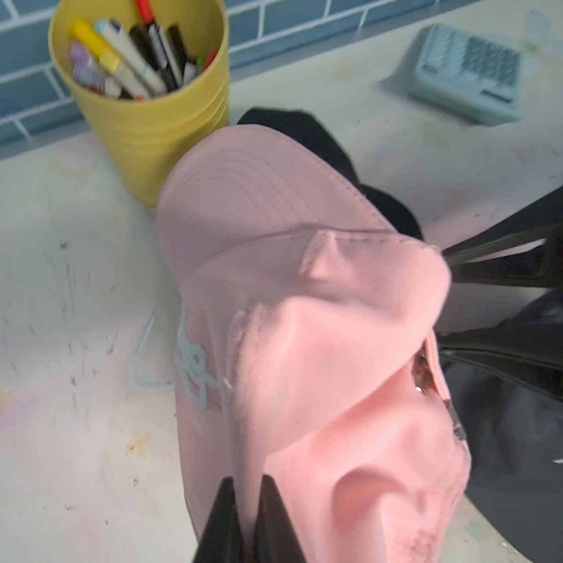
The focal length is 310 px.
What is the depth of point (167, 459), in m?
0.287
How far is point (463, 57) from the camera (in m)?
0.381
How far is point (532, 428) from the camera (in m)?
0.251
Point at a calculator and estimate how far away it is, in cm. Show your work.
Position in the image: (467, 77)
Edge pixels: (418, 59), (518, 92)
Span in the image = √((518 − 418)² + (92 − 59)²) = 105 px
Real span ≈ 11.9 cm
Depth = focal length × real span ÷ span in the image = 310 × 11.9 ÷ 105 = 35.1 cm
